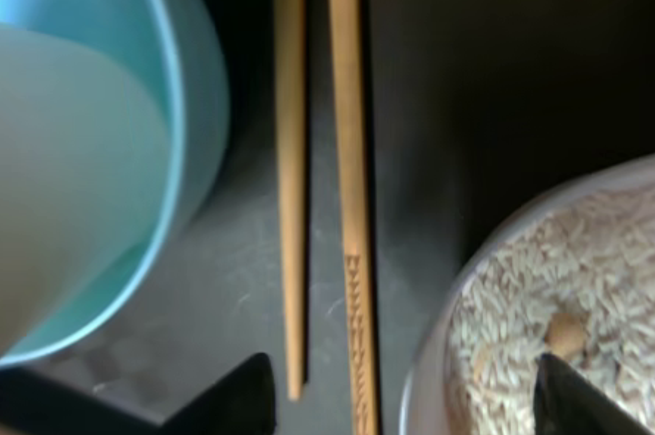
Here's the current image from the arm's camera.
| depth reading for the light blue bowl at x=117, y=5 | 12.4 cm. |
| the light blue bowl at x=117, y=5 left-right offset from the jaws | 7.4 cm to the left. |
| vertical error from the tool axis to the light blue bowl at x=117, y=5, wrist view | 7.2 cm up. |
